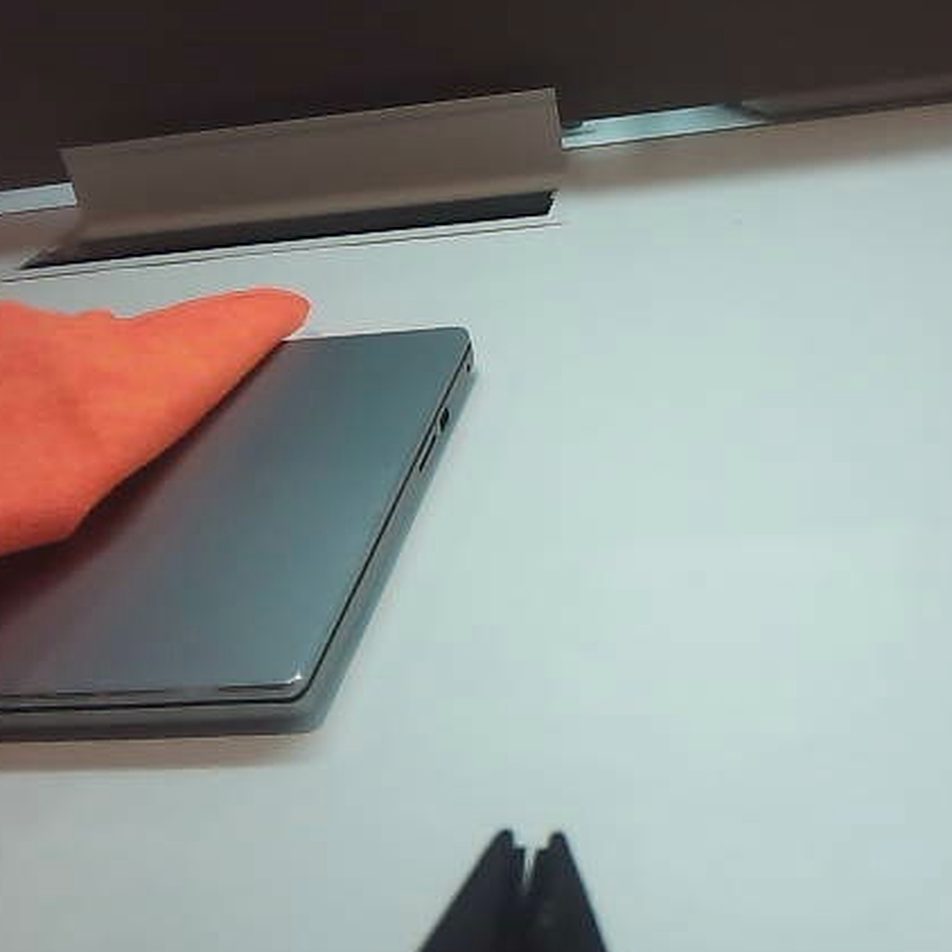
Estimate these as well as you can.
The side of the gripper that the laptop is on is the left.
